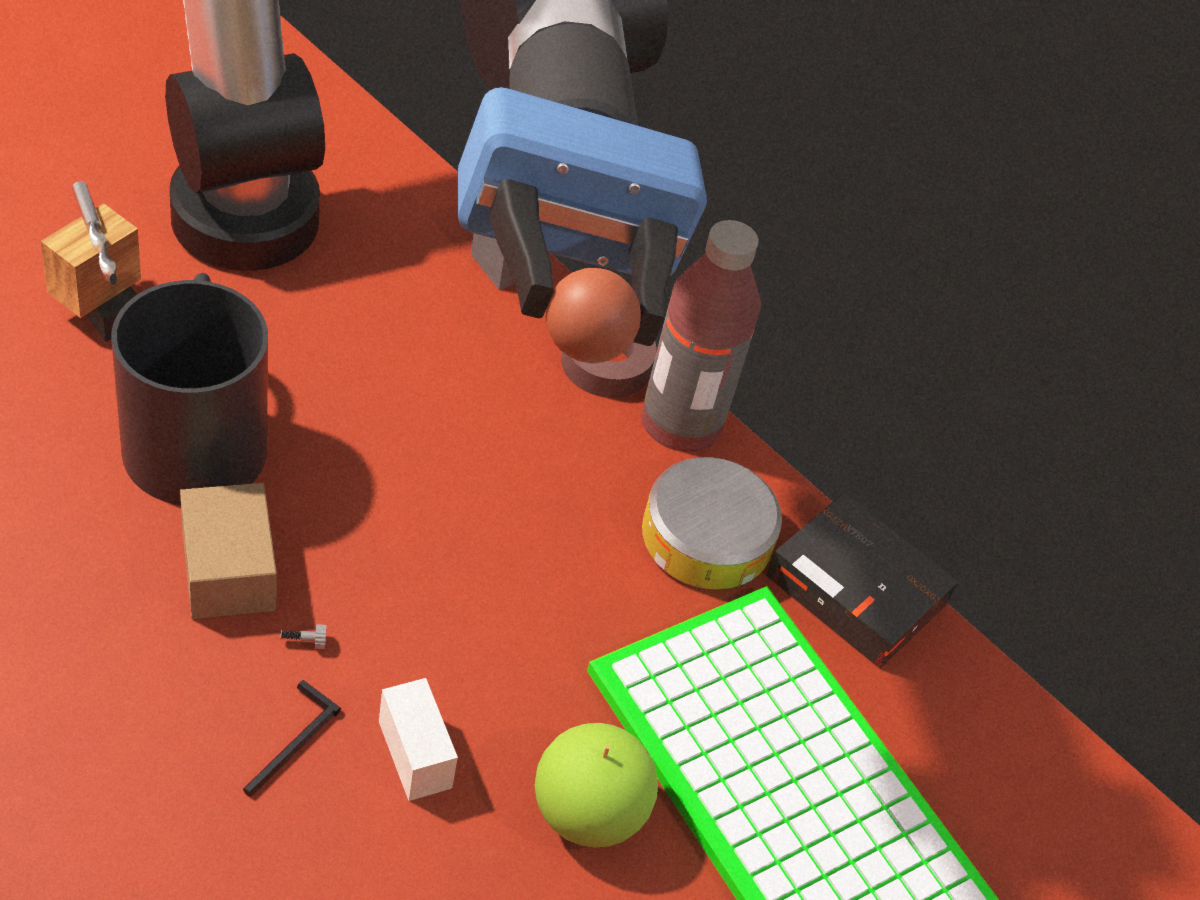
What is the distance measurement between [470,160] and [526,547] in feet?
1.21

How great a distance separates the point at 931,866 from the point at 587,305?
1.453ft

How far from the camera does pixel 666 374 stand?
3.770 ft

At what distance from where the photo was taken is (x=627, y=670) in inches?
41.54

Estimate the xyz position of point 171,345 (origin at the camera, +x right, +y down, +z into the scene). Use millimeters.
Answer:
(-267, -65, 1113)

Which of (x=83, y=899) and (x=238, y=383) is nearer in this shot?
(x=83, y=899)

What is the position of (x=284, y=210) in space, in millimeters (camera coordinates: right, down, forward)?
(-217, -165, 1231)

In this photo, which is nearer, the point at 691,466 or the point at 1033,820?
the point at 1033,820

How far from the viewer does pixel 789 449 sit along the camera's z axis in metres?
2.42

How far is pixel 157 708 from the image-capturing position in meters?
1.01

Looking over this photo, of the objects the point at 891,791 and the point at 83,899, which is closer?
the point at 83,899

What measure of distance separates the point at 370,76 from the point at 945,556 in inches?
46.08

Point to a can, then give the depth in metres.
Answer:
(711, 523), 1.112 metres

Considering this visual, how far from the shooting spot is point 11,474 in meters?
1.10

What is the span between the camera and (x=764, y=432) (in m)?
2.44

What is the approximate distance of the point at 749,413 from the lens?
245.3 centimetres

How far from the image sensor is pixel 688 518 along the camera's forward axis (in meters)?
1.11

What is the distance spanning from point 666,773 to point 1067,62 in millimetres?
2361

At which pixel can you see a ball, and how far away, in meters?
(593,315), 0.730 meters
